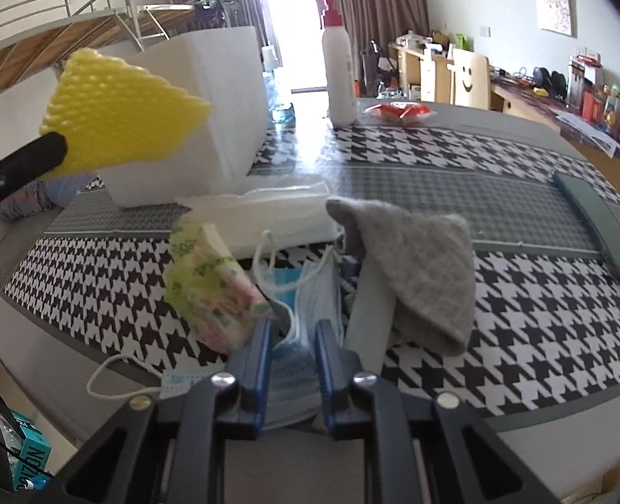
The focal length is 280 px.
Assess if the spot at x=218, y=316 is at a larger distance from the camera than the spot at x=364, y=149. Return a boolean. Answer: False
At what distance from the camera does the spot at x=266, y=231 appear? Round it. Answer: 18 centimeters.
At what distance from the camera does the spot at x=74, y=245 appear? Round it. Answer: 24 centimeters, roughly.
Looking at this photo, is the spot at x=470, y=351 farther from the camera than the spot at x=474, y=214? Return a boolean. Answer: False
